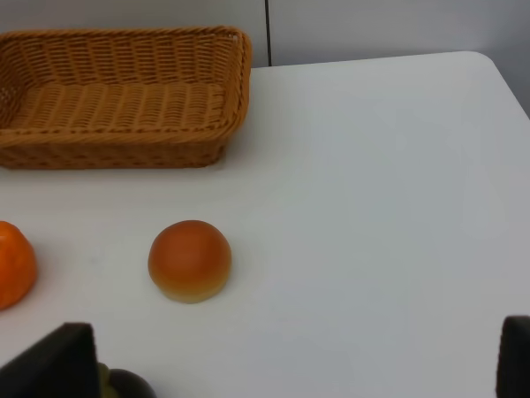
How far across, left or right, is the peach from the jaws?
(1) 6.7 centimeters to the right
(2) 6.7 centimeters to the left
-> (2) 6.7 centimeters to the left
